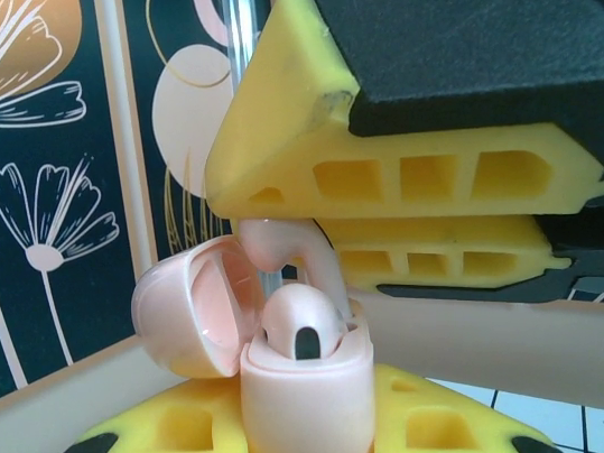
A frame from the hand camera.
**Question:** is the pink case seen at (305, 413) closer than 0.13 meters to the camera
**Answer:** Yes.

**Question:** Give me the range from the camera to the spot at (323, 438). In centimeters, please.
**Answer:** 6.1

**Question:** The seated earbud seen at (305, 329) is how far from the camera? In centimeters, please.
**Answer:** 6.7

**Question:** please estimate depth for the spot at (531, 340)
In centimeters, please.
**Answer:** 63.1

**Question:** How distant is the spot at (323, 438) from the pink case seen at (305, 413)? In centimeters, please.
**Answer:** 0.4

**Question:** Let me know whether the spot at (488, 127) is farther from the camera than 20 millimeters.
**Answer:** Yes.

